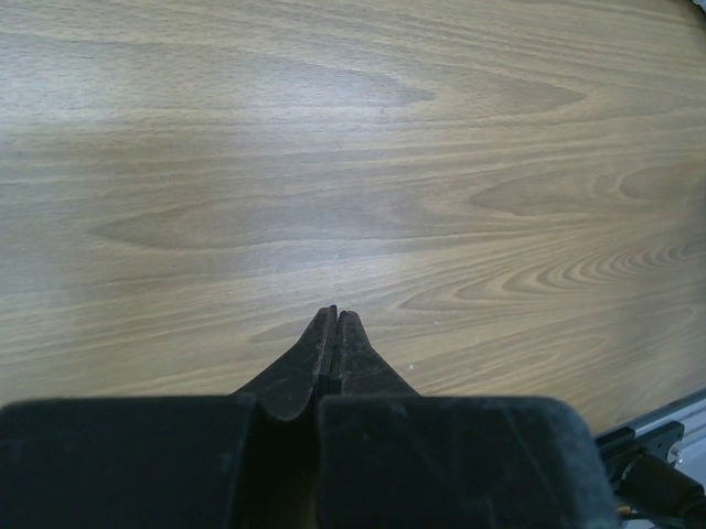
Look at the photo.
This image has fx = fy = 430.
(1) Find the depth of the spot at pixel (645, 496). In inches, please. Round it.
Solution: approximately 17 in
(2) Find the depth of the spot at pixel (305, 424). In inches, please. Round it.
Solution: approximately 2 in
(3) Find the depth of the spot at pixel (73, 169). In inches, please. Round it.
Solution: approximately 7 in
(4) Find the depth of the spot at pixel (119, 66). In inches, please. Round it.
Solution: approximately 7 in
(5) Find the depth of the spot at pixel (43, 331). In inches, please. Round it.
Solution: approximately 8 in
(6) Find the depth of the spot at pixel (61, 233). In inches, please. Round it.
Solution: approximately 7 in
